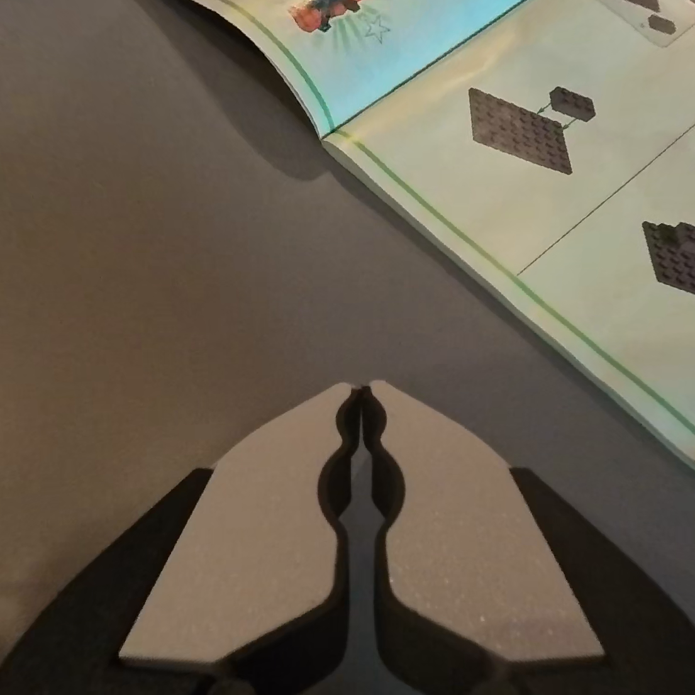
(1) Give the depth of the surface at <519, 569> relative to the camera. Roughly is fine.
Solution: 7 centimeters from the camera.
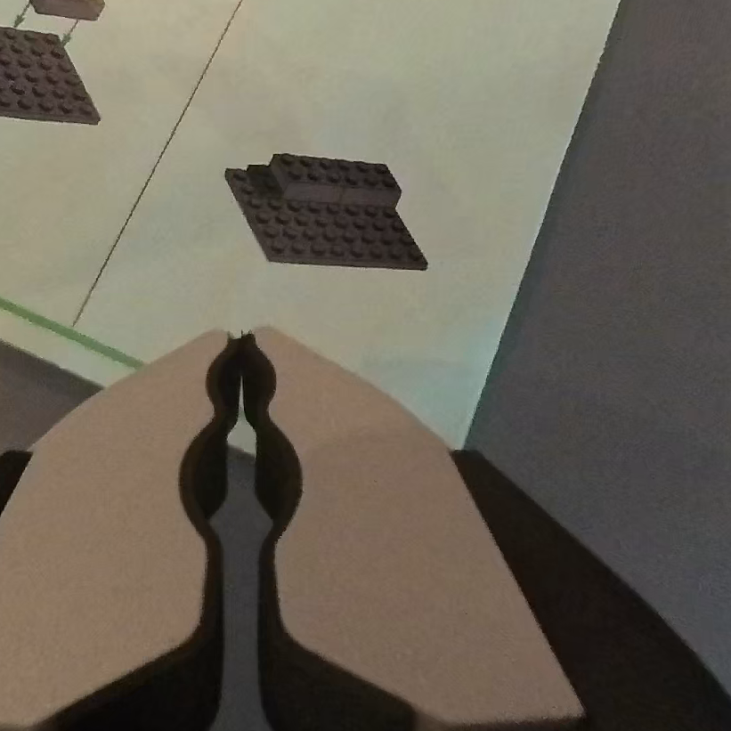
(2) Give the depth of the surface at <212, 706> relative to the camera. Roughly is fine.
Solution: 7 centimeters from the camera.
